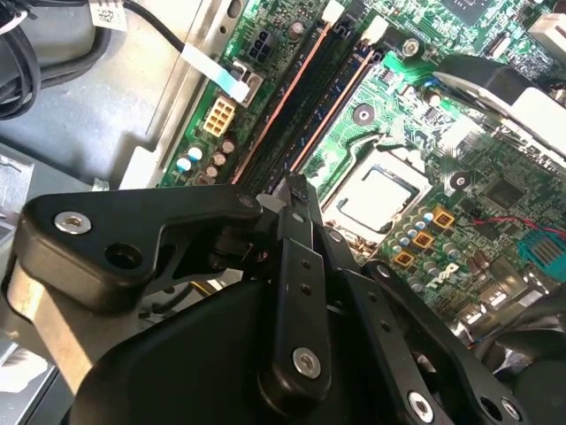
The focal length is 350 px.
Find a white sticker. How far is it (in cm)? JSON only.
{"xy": [109, 15], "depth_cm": 14.9}
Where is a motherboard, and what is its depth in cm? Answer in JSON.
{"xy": [413, 110], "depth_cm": 19.0}
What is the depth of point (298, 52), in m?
0.170
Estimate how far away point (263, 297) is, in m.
0.085
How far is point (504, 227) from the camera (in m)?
0.229
